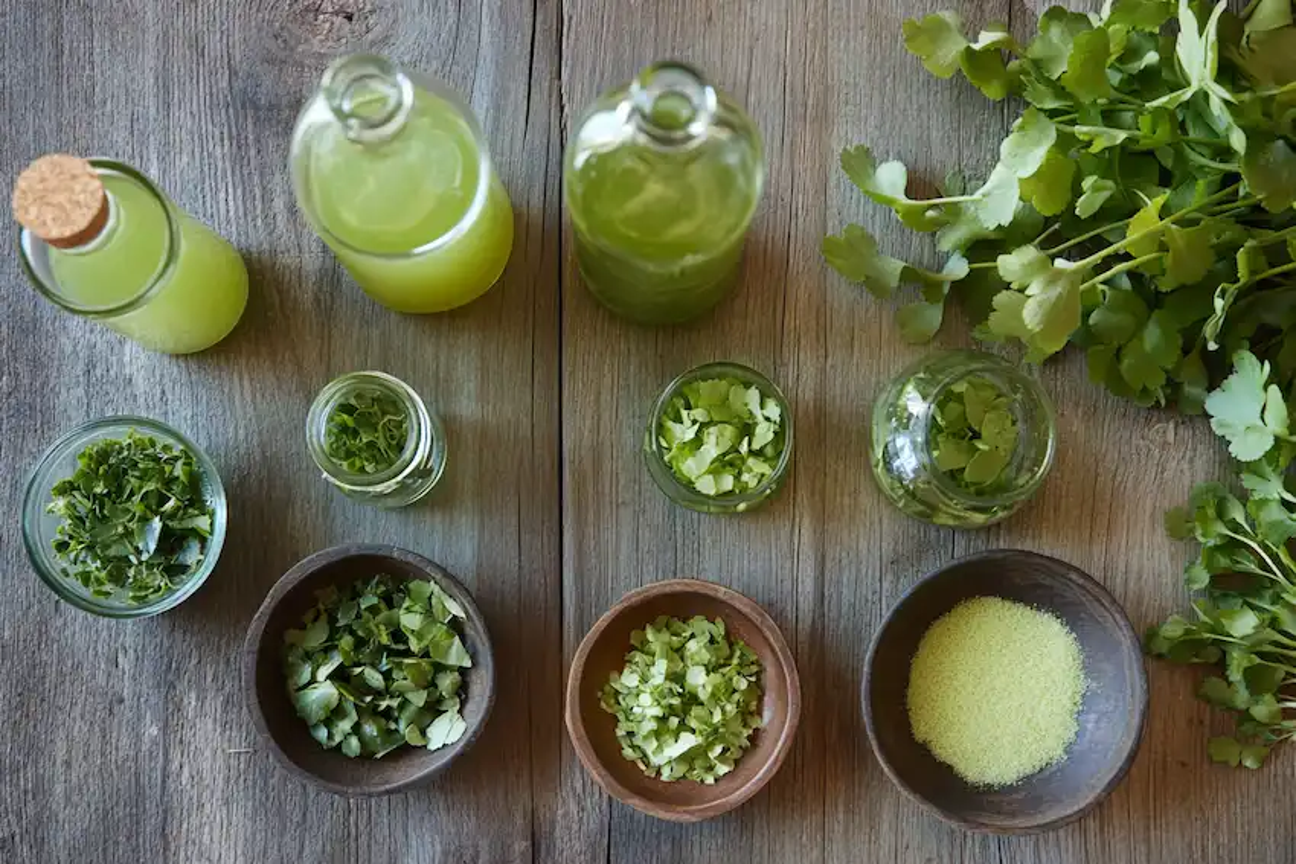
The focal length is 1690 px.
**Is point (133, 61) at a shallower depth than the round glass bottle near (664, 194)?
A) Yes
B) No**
B) No

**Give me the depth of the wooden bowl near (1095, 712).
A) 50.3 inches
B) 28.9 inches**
B) 28.9 inches

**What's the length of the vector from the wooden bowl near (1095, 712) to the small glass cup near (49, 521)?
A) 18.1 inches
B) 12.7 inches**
A) 18.1 inches

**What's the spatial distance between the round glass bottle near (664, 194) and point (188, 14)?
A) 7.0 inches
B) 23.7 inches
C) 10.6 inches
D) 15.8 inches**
C) 10.6 inches

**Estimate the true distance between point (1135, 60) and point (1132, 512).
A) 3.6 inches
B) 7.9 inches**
B) 7.9 inches

